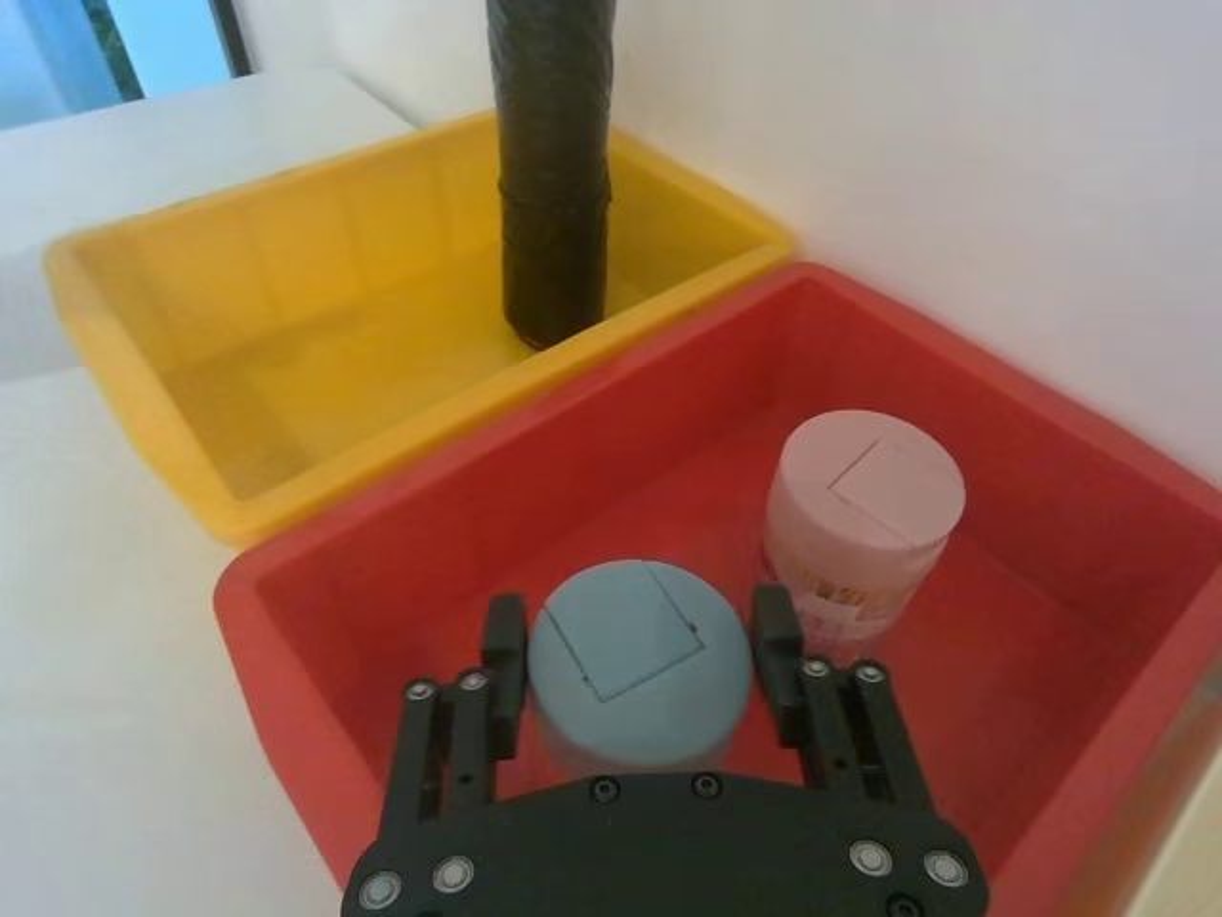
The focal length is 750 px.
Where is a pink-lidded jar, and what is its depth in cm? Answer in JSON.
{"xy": [863, 505], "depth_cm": 19.3}
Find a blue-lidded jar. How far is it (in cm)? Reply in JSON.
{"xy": [634, 660], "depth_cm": 16.6}
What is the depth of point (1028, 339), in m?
0.249
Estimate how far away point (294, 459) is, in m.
0.302
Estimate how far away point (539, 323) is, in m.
0.328
